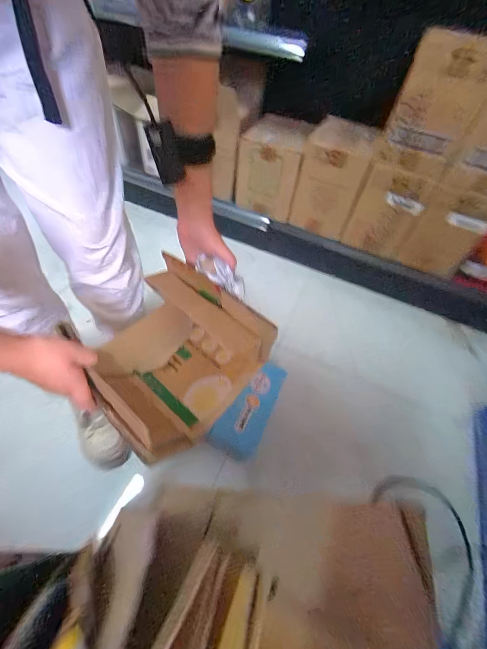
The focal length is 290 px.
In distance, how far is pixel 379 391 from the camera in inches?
37.21

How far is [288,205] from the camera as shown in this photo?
105.0 cm

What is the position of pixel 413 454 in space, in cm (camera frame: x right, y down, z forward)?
(47.8, 36.7, 80.8)

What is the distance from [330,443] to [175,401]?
72.8 centimetres

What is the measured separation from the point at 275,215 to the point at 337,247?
26.4cm

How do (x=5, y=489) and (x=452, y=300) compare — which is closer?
(x=5, y=489)

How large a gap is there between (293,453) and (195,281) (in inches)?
32.03

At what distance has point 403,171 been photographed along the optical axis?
33.30 inches

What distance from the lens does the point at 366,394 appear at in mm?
958

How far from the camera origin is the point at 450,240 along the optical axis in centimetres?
93.4

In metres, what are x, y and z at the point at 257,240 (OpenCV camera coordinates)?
(0.057, -0.330, 1.125)

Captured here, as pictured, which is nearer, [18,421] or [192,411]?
[192,411]

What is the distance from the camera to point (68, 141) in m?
0.373

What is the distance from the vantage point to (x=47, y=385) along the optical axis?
34.1cm

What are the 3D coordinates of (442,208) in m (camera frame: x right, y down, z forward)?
(0.587, -0.342, 0.848)

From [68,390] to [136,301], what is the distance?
0.261 m

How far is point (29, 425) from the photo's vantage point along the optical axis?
839mm

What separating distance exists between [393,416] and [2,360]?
959mm

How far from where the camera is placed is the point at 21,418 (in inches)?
32.94

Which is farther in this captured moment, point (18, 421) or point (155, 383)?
point (18, 421)

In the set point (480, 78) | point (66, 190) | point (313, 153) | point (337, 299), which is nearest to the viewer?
point (66, 190)

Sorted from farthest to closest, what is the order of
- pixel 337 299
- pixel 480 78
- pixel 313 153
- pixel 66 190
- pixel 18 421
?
pixel 337 299
pixel 313 153
pixel 18 421
pixel 480 78
pixel 66 190

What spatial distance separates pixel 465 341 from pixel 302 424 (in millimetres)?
698
